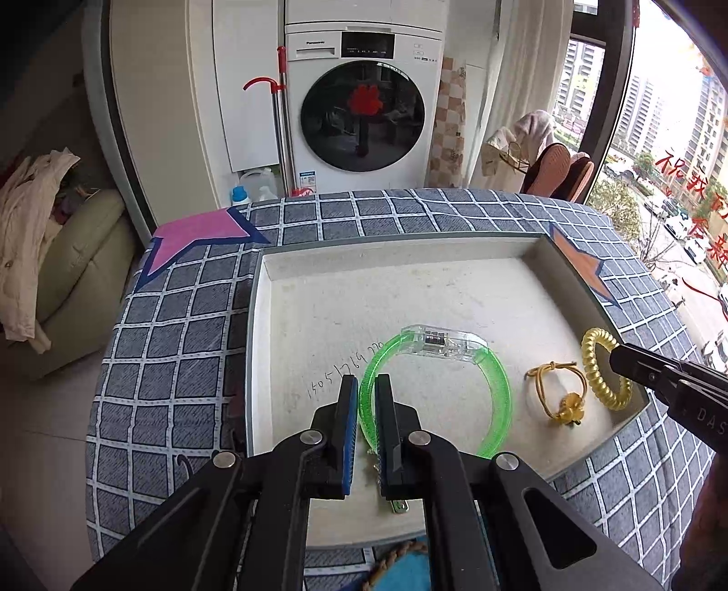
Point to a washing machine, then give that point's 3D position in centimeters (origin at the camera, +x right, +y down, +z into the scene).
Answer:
(364,105), at (-0.9, -78.5, 85.9)

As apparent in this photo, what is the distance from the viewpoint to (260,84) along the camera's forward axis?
0.601m

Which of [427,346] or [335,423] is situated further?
[427,346]

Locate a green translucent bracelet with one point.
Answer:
[496,387]

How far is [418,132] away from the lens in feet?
3.252

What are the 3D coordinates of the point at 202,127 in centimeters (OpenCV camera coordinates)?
(-48.1, -53.5, 58.2)

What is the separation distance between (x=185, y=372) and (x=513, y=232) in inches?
12.76

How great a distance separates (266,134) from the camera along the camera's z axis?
89.1 cm

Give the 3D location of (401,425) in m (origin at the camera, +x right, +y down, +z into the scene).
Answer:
(0.011, 0.038, 0.086)

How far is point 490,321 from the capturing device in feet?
0.718

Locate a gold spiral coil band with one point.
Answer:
(601,373)

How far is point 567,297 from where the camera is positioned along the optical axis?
232mm

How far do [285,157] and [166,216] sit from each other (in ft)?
1.550

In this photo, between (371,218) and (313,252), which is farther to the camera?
(371,218)

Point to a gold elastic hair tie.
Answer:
(553, 387)

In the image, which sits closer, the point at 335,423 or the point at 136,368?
the point at 335,423

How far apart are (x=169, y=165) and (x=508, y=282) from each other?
935 mm

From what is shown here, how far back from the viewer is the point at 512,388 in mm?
181

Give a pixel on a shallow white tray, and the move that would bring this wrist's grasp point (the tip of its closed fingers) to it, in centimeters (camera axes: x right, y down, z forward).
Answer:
[282, 273], offset (-7.2, -6.7, 10.2)

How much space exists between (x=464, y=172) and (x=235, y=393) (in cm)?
144.1

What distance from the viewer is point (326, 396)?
0.176 meters

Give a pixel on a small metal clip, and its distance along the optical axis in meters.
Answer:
(398, 505), 0.131 meters

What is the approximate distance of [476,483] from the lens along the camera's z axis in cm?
6.1
